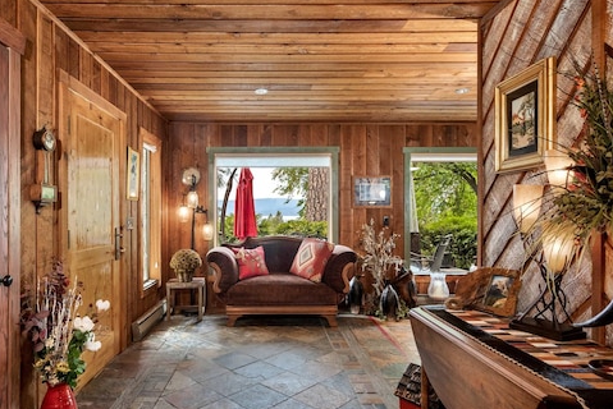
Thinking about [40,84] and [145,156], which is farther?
[145,156]

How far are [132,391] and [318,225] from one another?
4.43 m

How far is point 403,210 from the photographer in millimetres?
4974

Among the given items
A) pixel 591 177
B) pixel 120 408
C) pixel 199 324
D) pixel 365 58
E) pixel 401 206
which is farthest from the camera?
pixel 401 206

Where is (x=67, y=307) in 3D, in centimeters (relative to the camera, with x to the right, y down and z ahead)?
(-131, 56, 192)

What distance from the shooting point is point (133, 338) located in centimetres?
331

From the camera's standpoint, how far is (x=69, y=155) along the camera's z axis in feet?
7.49

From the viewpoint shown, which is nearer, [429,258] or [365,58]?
[365,58]

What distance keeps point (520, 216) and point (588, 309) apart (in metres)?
0.42

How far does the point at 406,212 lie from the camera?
4.98 metres

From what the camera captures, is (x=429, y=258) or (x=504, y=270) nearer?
(x=504, y=270)

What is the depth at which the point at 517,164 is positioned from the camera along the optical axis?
1.89 m

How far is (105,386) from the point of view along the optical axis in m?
2.41

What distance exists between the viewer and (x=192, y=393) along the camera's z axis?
2.38 m

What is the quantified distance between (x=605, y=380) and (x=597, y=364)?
0.12m

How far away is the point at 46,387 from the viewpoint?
197 cm

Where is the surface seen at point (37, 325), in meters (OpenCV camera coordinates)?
(-1.35, 0.61, 1.74)

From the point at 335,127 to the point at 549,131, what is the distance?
3.34 m

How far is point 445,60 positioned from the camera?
305 centimetres

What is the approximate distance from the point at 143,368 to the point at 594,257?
111 inches

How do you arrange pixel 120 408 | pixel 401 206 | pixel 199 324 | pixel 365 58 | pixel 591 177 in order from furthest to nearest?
pixel 401 206 → pixel 199 324 → pixel 365 58 → pixel 120 408 → pixel 591 177

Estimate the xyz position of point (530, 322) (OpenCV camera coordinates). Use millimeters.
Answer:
(867, 466, 1559)

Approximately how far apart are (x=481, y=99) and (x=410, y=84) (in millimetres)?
1383
